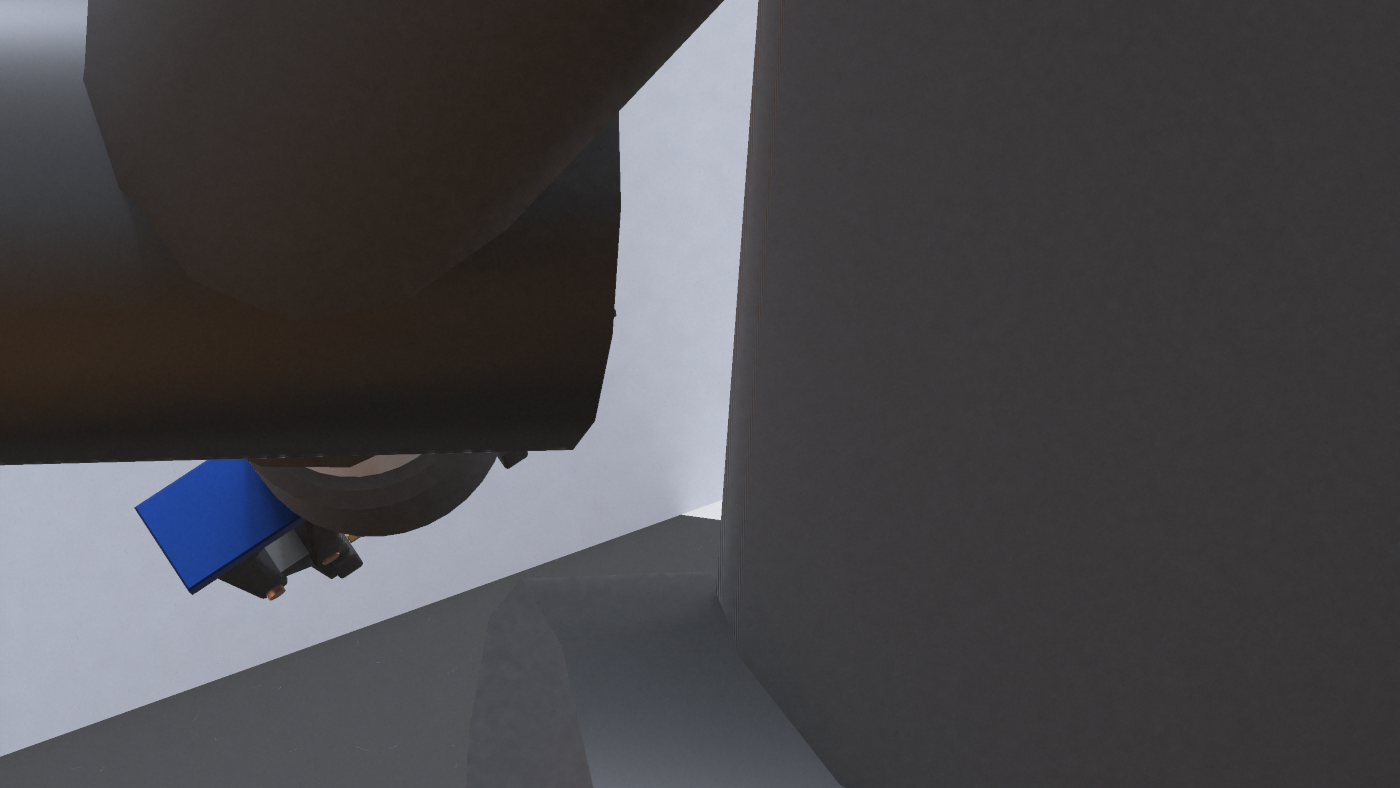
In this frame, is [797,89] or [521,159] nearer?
[797,89]

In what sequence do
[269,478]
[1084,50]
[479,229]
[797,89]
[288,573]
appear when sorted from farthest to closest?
[288,573] → [269,478] → [479,229] → [797,89] → [1084,50]

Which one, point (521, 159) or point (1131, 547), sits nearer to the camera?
point (1131, 547)

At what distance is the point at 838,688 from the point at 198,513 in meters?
0.424

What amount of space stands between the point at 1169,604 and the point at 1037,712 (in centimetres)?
1.3

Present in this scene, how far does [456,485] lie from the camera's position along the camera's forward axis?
620mm

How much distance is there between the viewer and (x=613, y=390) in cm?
481.6

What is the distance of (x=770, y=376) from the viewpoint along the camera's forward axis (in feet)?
0.773

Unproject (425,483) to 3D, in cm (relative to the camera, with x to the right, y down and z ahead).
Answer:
(-5.6, 1.8, 60.5)

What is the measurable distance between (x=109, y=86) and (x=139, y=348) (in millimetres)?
41

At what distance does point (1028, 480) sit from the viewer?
0.218 meters

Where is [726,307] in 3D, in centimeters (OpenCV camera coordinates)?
(4.5, -14.8, 508.7)

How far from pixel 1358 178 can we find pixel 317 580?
4065 millimetres

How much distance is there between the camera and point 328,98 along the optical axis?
14.46 inches

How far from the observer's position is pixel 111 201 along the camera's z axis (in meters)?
0.422

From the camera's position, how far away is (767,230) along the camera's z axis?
234 mm

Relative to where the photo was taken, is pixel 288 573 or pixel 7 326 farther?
pixel 288 573

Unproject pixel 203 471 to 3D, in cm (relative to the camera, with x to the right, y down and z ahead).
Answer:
(-10.8, 1.7, 64.3)

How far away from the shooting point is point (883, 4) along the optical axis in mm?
215

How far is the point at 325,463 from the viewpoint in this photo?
1.735ft

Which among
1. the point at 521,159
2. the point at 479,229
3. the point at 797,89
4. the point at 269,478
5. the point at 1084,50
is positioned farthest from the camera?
the point at 269,478

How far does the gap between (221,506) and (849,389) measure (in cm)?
43.1

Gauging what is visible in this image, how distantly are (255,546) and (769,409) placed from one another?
0.417m
